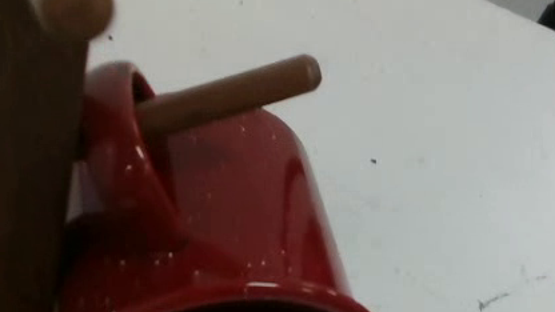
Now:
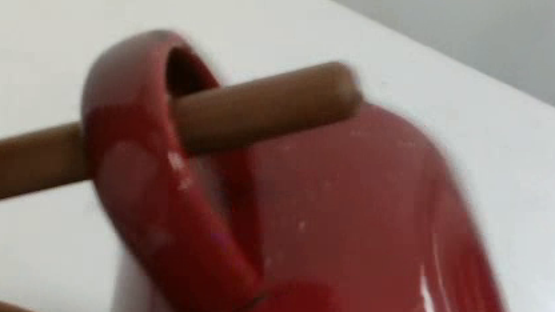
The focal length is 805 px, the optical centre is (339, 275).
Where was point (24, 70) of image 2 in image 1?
hidden
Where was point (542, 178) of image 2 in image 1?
[498, 83]
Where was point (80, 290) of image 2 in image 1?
hidden
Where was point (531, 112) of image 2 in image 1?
[490, 20]
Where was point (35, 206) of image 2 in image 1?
hidden
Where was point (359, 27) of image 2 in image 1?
out of view
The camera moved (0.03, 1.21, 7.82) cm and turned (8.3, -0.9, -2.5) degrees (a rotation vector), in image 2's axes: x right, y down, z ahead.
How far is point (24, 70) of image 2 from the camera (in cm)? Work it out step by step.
Match in image 1: hidden, so can't triangulate
Depth by eye ≈ 37.4 cm
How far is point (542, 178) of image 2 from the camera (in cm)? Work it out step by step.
Match in image 1: (498, 83)
Lens distortion: small
Corrected for the turn = (498, 83) rotated by (-8.3, 0.9, 2.5) degrees = (513, 210)
Shift in y = 210 - 178 = 32 px
Pixels from centre = 210 - 275 = -65 px
Depth = (focal length × move down - pixels from centre × move ahead) / shift = (805 × 1.21 - (-65) × 7.82) / 32 = (974.05 - (-508.3)) / 32 = 1482.35 / 32 = 46.3 cm
